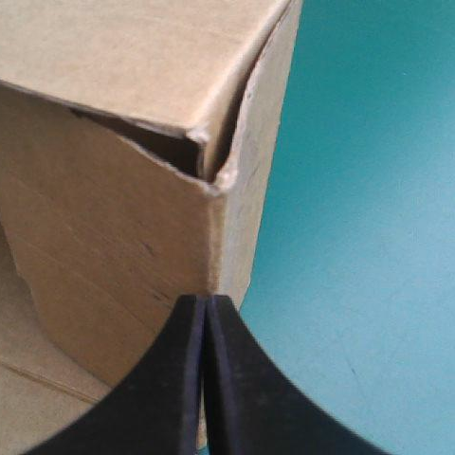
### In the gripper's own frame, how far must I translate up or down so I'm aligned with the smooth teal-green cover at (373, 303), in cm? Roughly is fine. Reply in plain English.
The gripper's vertical error to the smooth teal-green cover at (373, 303), expressed in its own frame, is 8 cm down.

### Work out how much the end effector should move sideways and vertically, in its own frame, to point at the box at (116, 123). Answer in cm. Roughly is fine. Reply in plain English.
The in-plane displacement from the gripper axis to the box at (116, 123) amounts to 2 cm left and 5 cm up.

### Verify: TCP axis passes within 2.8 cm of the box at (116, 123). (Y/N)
N

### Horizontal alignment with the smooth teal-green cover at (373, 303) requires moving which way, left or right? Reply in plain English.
To center on the smooth teal-green cover at (373, 303), the arm must translate right.

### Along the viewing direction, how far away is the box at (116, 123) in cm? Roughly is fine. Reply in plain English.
In camera coordinates, the box at (116, 123) has a depth of 11 cm.

